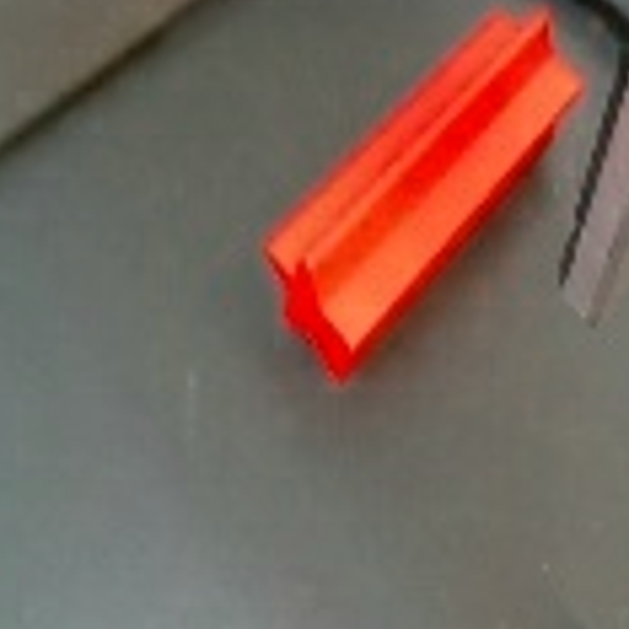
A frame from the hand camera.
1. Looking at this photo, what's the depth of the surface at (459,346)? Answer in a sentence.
The surface at (459,346) has a depth from the camera of 0.240 m.
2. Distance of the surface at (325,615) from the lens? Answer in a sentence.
From the lens, the surface at (325,615) is about 0.210 m away.
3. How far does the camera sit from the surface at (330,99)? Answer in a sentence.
The distance between the lens and the surface at (330,99) is 0.279 m.
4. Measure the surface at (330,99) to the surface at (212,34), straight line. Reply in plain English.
Straight-line distance, the surface at (330,99) to the surface at (212,34): 0.047 m.
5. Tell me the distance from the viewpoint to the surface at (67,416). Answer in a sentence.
By my estimate, the surface at (67,416) is 0.233 m from the camera.
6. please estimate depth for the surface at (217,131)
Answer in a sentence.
From the viewpoint of this photo, the surface at (217,131) is 0.274 m away.
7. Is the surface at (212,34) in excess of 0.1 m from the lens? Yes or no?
Yes.
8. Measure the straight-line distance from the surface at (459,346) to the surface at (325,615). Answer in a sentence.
The surface at (459,346) and the surface at (325,615) are 0.069 m apart.
